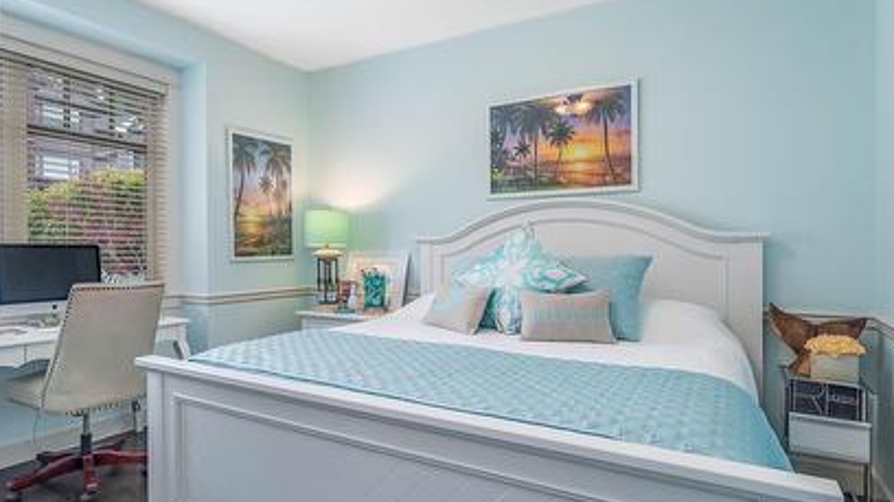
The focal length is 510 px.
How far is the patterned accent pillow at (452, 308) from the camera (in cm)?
243.2
